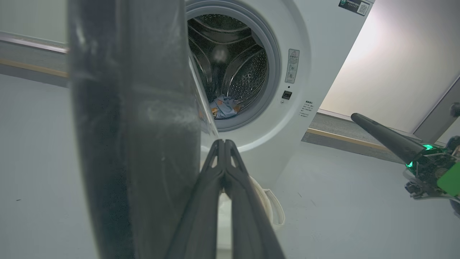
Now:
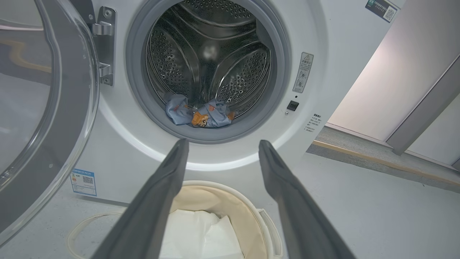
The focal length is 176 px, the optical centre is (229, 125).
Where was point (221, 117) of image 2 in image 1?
[228, 109]
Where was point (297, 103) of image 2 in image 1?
[290, 93]
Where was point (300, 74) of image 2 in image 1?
[289, 67]
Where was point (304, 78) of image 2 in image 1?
[293, 71]
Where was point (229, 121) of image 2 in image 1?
[235, 112]
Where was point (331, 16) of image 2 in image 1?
[308, 16]
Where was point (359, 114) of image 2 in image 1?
[379, 105]
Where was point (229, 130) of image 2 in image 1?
[234, 119]
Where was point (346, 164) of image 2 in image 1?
[367, 157]
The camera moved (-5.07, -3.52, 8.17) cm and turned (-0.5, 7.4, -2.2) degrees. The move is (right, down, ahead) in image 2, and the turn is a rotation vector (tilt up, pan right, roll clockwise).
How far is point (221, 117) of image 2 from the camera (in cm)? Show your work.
Same point in image 1: (228, 109)
Lens distortion: small
Without the rotation = (228, 109) rotated by (0.5, -7.4, 2.2) degrees = (206, 107)
Shift in x = 206 − 221 = -15 px
Pixels from centre = 206 − 229 = -23 px
Depth = (focal length × move right − pixels from centre × move ahead) ÷ shift = (176 × (-5.07) − (-23) × 8.17) ÷ (-15) = (-892.32 − (-187.91)) ÷ (-15) = -704.41 ÷ (-15) = 47.0 cm
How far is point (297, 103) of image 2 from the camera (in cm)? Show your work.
Same point in image 1: (290, 93)
Lens distortion: small
Without the rotation = (290, 93) rotated by (0.5, -7.4, 2.2) degrees = (267, 94)
Shift in x = 267 − 297 = -30 px
Pixels from centre = 267 − 229 = 38 px
Depth = (focal length × move right − pixels from centre × move ahead) ÷ shift = (176 × (-5.07) − 38 × 8.17) ÷ (-30) = (-892.32 − 310.46) ÷ (-30) = -1202.78 ÷ (-30) = 40.1 cm
